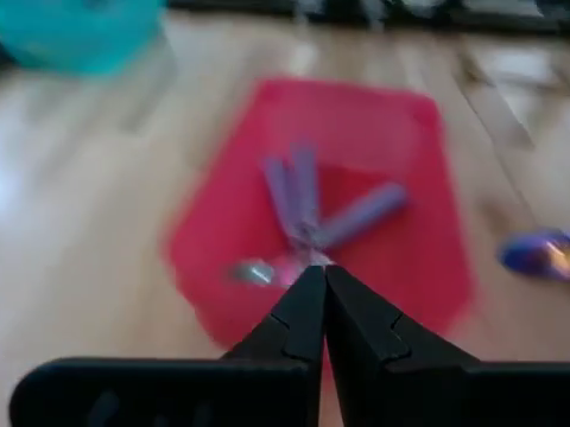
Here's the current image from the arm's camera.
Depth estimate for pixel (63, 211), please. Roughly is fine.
27 centimetres
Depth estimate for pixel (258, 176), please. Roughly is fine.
29 centimetres
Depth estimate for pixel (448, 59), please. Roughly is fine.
49 centimetres
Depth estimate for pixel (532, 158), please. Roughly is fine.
33 centimetres
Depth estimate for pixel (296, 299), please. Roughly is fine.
8 centimetres
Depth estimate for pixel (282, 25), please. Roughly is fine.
55 centimetres
